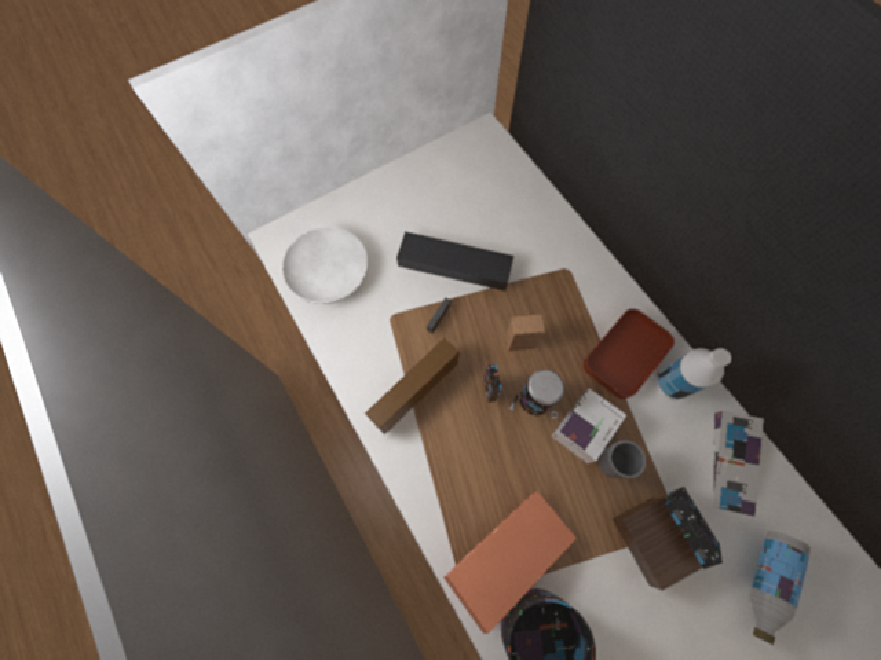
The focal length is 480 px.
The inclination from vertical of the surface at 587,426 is 90°.
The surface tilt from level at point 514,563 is 18°.
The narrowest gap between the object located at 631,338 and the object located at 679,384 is 0.5 inches.
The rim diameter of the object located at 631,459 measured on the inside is 2.3 inches.
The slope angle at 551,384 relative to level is 0°.
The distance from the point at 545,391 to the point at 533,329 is 5.0 inches.
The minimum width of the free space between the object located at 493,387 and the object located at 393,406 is 2.5 inches.
